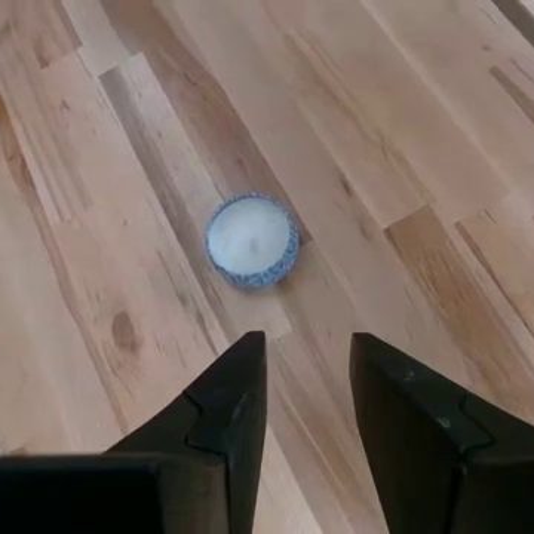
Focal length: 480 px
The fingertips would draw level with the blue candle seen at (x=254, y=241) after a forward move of 21 cm.
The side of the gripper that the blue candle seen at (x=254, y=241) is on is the left.
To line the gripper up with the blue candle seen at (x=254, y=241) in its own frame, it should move 2 cm left and 4 cm down.
